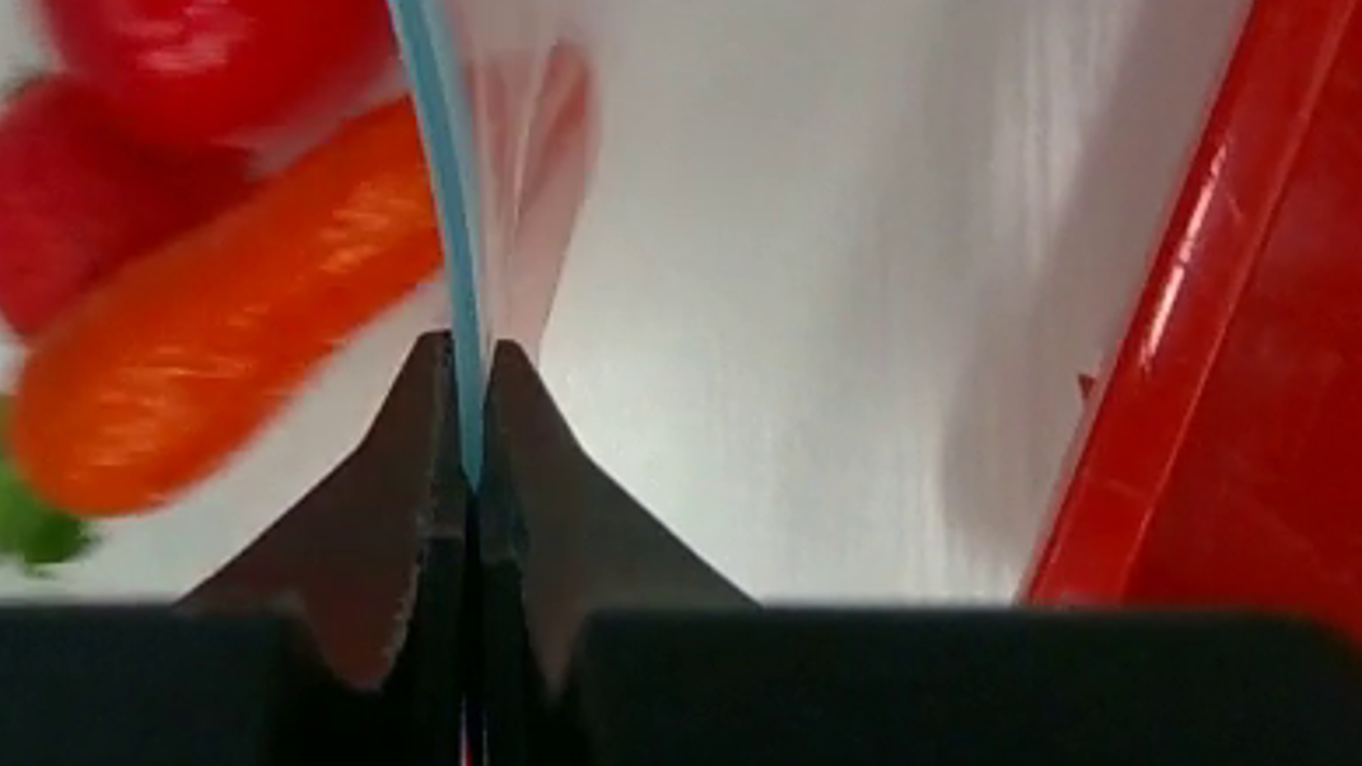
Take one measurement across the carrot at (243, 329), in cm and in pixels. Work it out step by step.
Actual span ≈ 3.5 cm
Edge pixels: (180, 240), (290, 394)
Apparent span = √((290 - 180)² + (394 - 240)²) = 189 px
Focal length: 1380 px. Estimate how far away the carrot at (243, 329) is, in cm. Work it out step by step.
Distance = focal length · actual span / apparent span = 1380 · 3.5 / 189 = 25.6 cm
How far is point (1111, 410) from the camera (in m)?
0.211
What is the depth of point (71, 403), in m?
0.253
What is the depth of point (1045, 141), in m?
0.279
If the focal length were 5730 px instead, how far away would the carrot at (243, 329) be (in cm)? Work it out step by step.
Distance = focal length · actual span / apparent span = 5730 · 3.5 / 189 = 106.1 cm
